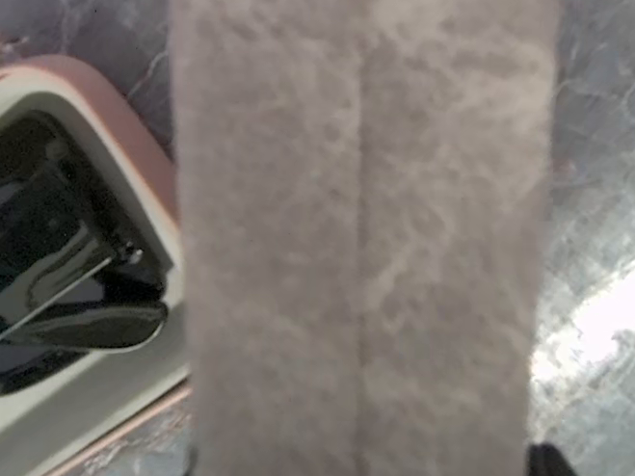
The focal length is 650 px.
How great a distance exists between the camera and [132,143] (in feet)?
0.395

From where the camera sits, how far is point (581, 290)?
0.414 feet

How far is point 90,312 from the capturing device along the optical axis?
0.432 feet

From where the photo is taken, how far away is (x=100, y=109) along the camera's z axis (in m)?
0.117

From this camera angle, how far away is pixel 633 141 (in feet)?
0.373

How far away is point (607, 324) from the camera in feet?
0.418

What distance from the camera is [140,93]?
0.426ft

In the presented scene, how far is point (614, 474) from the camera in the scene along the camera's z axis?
0.139m

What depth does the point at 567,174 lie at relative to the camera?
0.119 metres
